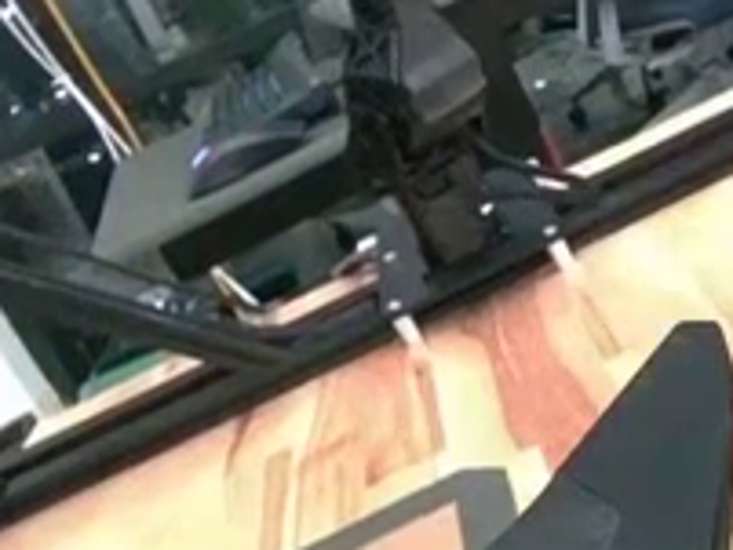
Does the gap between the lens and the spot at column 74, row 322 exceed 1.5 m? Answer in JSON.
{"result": false}
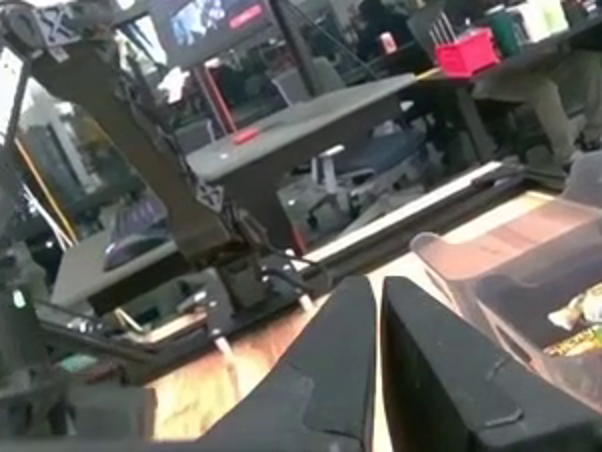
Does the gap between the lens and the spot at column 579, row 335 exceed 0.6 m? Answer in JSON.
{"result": false}
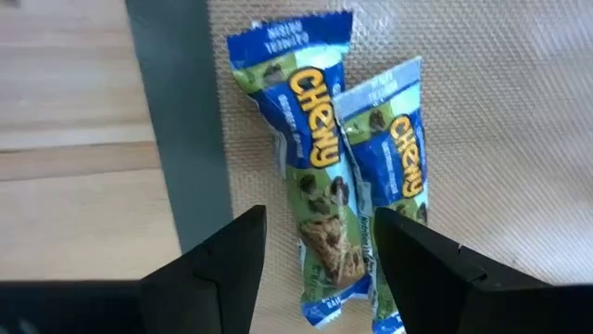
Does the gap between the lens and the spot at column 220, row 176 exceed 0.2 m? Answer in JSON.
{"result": false}
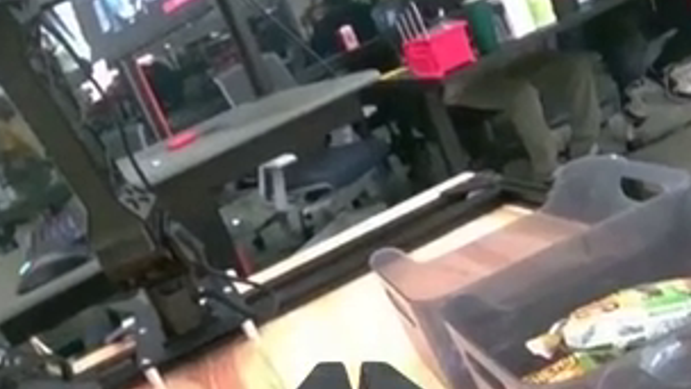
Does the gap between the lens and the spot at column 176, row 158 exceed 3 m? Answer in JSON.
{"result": false}
